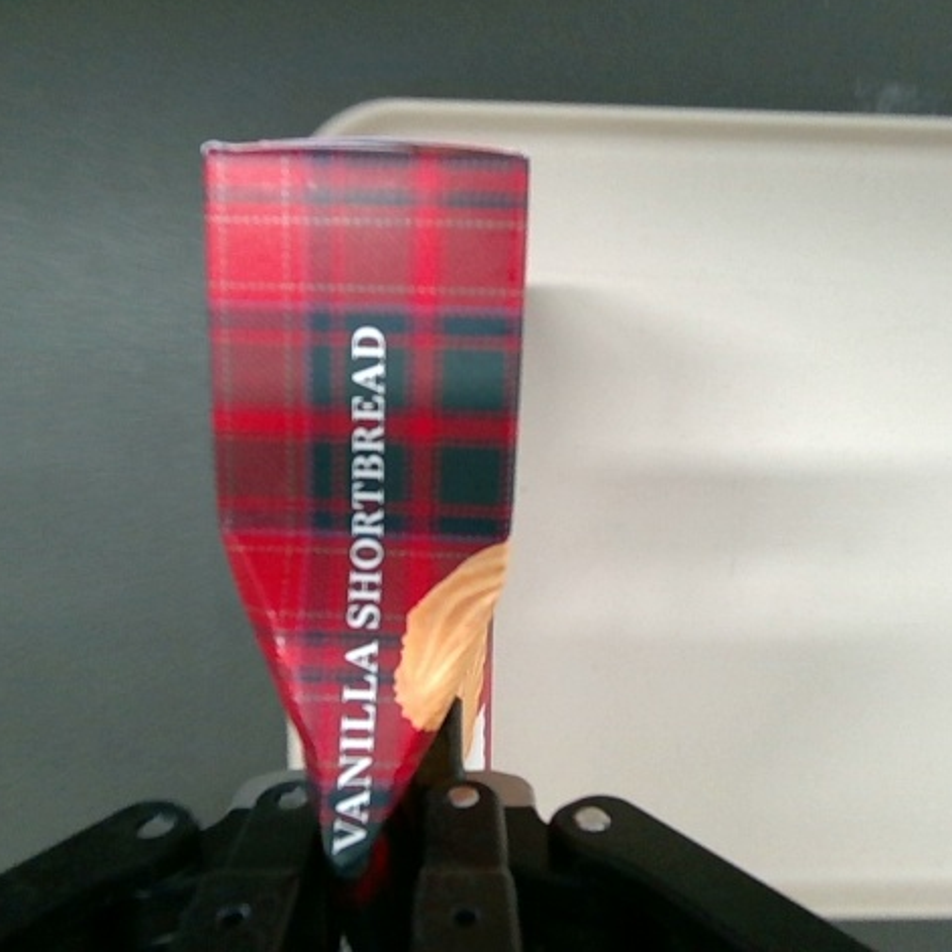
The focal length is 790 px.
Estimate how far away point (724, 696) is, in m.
0.28
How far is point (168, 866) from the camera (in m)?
0.10
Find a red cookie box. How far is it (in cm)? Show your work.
Position in the image: (372, 447)
Endpoints: (365, 142), (365, 862)
Size in pixels = 862 - 142 = 720 px
Actual size ≈ 9.4 cm
Distance = focal length × actual size / size in pixels = 790 × 9.4 / 720 = 10.3 cm
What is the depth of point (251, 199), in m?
0.10
